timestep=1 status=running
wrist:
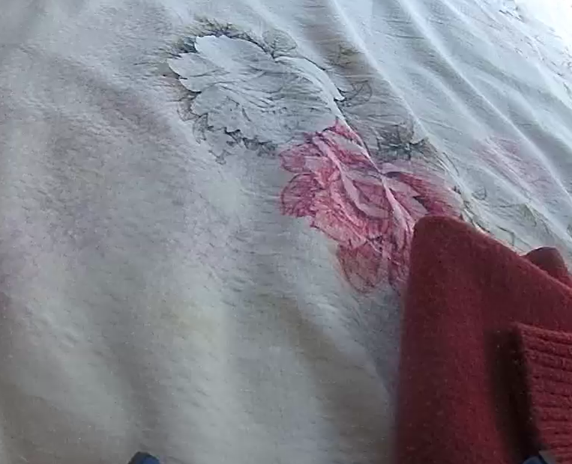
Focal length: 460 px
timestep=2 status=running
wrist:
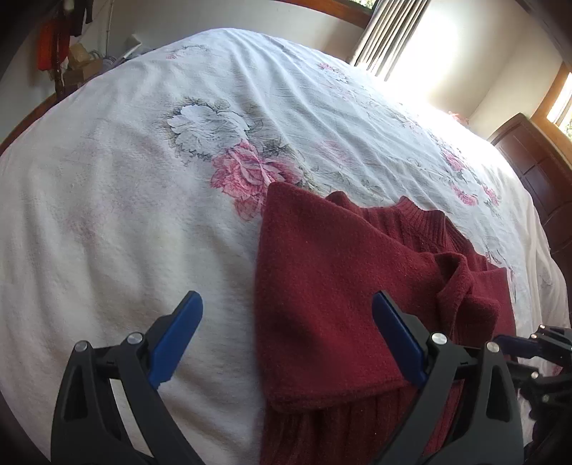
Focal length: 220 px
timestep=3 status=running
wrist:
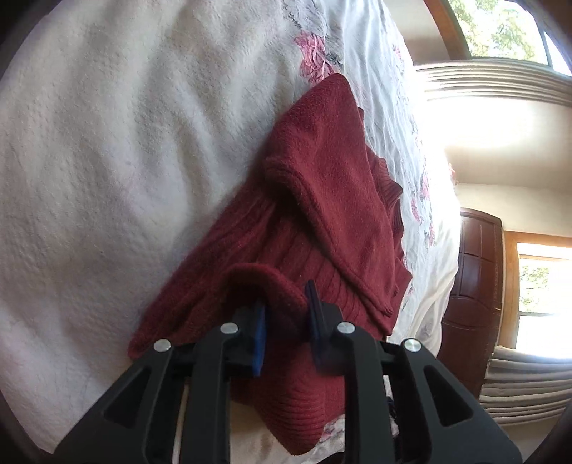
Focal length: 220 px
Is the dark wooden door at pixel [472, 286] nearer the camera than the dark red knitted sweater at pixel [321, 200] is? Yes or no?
No

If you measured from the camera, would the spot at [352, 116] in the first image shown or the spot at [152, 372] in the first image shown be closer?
The spot at [152, 372] in the first image shown

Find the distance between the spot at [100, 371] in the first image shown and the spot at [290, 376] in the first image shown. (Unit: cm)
6.5 cm

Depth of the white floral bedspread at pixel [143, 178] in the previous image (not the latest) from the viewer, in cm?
17.8 cm

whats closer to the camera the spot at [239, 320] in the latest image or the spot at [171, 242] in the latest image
The spot at [239, 320] in the latest image

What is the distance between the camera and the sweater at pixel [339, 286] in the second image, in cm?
16.0 cm

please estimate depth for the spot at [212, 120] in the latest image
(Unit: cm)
12.9 cm

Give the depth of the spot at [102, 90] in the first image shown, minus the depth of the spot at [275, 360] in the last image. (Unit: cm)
13.8 cm

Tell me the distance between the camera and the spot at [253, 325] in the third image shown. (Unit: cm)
8.4 cm

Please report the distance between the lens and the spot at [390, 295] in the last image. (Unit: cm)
39.8 cm

